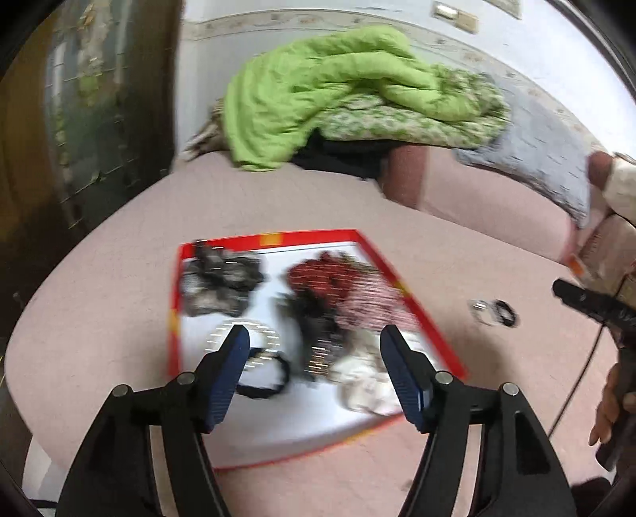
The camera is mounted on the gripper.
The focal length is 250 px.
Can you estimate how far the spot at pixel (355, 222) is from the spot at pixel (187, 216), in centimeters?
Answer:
Approximately 30.8 cm
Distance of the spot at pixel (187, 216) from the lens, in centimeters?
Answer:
Approximately 38.2 cm
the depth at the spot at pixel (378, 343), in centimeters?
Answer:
Approximately 20.6 cm
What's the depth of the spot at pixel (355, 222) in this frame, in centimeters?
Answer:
Approximately 45.0 cm
